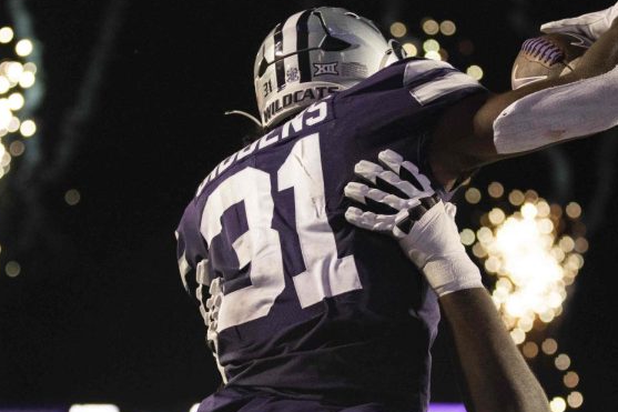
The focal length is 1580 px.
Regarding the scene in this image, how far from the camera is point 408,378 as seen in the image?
3118 millimetres

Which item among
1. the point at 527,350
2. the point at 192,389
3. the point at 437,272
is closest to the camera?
the point at 437,272

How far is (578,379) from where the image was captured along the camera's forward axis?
172ft

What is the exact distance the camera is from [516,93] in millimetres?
3007

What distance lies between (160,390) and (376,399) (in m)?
50.4

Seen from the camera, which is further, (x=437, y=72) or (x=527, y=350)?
(x=527, y=350)

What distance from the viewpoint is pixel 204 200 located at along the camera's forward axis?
11.3ft

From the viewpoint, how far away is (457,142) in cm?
311

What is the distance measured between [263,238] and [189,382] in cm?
5097

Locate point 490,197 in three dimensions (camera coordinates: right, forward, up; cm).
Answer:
(349, 3015, 17)

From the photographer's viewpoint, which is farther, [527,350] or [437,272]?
[527,350]

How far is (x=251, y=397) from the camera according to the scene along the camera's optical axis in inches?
125

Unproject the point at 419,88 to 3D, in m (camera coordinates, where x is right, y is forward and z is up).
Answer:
(0.22, 3.15, 0.23)

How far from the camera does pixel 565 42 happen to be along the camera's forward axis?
3.36 metres

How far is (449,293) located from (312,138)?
0.45 meters

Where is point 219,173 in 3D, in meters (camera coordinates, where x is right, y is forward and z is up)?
(-0.20, 3.45, 0.07)

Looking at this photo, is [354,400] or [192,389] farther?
[192,389]

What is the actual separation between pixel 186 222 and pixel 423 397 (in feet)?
2.28

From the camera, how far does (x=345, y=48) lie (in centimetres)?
352

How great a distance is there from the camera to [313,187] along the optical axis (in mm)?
3181

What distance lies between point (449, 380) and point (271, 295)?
137 ft

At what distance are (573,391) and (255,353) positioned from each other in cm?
4908

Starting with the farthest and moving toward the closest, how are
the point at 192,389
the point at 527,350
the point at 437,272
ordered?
the point at 192,389
the point at 527,350
the point at 437,272
